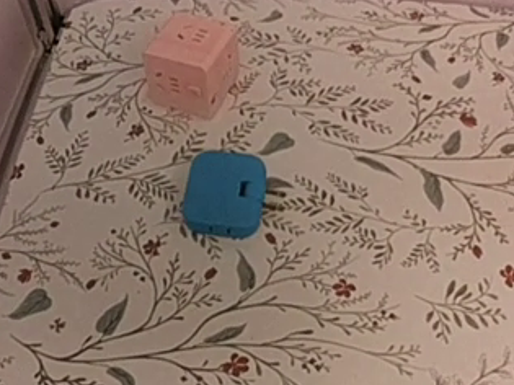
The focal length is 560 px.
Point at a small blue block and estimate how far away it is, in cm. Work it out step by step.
Location: (227, 181)
Endpoints: (186, 188), (263, 199)
Apparent size = sqrt((263 - 186)^2 + (199 - 188)^2) = 78 px
Actual size ≈ 5.7 cm
Distance from the camera = focal length * actual size / apparent size = 560 * 5.7 / 78 = 40.9 cm
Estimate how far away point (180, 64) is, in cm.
42.5
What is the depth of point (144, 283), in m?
0.384
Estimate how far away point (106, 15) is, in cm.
56.1
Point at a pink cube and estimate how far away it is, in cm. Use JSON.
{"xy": [191, 57], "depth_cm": 42.4}
